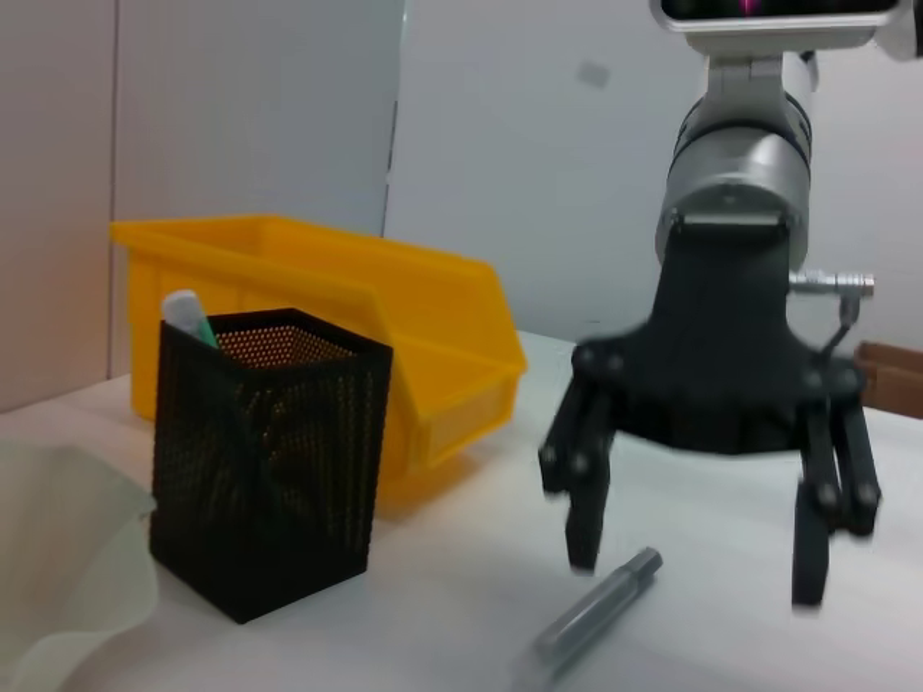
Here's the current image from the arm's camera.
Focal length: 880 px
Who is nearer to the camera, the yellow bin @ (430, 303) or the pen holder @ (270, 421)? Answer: the pen holder
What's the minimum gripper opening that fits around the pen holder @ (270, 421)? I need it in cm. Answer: roughly 9.4 cm
